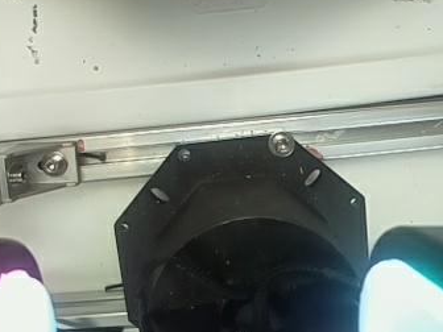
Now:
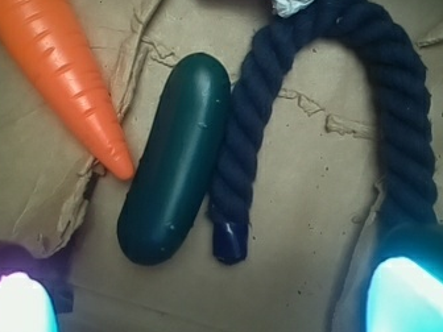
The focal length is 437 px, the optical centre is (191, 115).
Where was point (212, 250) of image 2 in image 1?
out of view
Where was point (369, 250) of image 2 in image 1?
out of view
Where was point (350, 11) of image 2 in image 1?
out of view
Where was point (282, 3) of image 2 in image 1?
out of view
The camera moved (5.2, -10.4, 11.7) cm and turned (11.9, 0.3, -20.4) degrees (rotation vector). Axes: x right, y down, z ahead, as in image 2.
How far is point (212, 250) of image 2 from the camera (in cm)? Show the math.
In image 1: out of view, so can't triangulate
Depth by eye ~ 15.8 cm
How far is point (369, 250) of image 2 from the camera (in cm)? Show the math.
In image 1: out of view, so can't triangulate
Depth by eye ~ 16.3 cm
